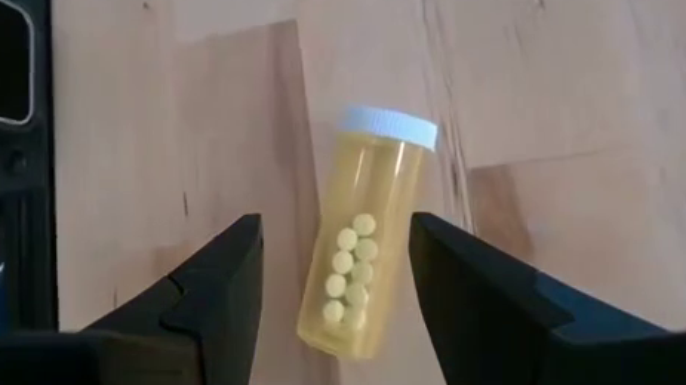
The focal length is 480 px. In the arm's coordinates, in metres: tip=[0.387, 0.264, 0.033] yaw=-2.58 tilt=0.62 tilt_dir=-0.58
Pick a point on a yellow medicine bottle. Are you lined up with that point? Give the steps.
Yellow medicine bottle: pixel (362, 252)
Going straight down, the gripper lands at: (365, 233)
Offset right in the image ≈ -0.001 m
Offset up in the image ≈ -0.005 m
Image right, in the arm's axes = (cos(yaw), sin(yaw)) = (cos(-2.58), sin(-2.58)) = (-0.846, -0.533)
Image up, in the arm's axes = (-sin(yaw), cos(yaw)) = (0.533, -0.846)
Move = offset right · image right + offset up · image up = -0.001 · (-0.846, -0.533) + (-0.005) · (0.533, -0.846) = (-0.002, 0.005) m
Goal = tip + move = (0.387, 0.264) + (-0.002, 0.005) = (0.385, 0.269) m
Length of the move = √((-0.002)² + 0.005²) = 0.005 m
Lined up (within 0.02 m)? 0.005 < 0.02, so yes
